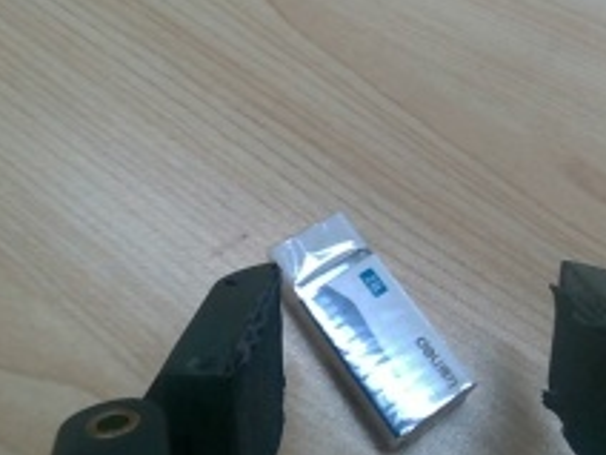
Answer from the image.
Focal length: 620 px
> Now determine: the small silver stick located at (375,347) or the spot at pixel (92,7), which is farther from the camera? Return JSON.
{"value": "spot at pixel (92,7)"}
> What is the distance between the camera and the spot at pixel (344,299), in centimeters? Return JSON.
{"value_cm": 11.4}
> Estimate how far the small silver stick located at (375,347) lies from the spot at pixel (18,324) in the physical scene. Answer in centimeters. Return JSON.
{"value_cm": 7.2}
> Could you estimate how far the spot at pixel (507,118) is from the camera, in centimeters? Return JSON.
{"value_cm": 14.5}
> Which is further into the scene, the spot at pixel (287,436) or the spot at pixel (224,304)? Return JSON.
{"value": "spot at pixel (287,436)"}
